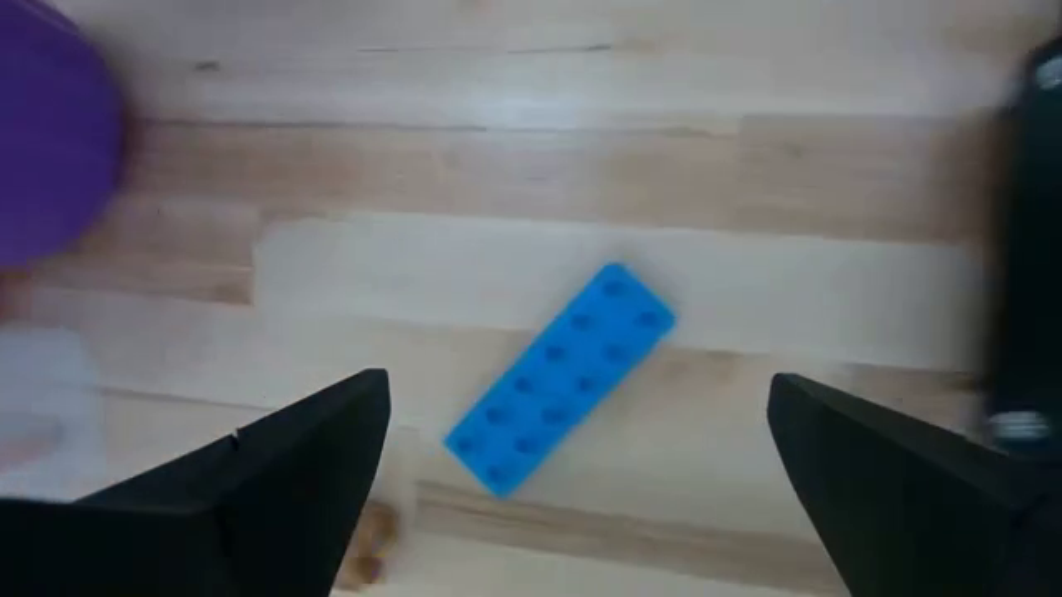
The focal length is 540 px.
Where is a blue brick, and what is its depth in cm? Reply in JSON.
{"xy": [614, 322], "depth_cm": 19.8}
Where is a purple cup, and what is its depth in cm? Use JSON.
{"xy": [60, 98], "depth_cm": 19.8}
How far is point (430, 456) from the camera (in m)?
0.22
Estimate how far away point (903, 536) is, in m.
0.07
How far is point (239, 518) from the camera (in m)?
0.06
